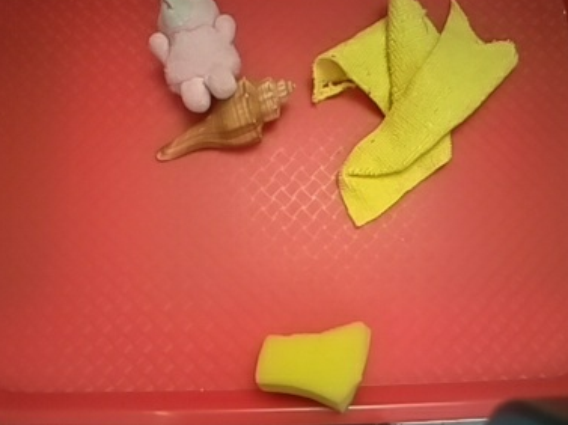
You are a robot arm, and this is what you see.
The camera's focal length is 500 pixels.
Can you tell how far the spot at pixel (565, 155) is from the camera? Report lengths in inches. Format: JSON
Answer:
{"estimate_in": 11.8}
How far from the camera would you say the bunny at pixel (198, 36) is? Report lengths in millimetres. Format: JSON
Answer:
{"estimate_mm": 278}
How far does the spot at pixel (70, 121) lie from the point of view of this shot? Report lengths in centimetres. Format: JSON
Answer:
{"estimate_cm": 30.4}
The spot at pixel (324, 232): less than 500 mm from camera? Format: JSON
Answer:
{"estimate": true}
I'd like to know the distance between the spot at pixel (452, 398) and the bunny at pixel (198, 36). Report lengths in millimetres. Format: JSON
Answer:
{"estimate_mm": 240}
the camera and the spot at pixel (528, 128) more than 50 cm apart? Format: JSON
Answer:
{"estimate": false}
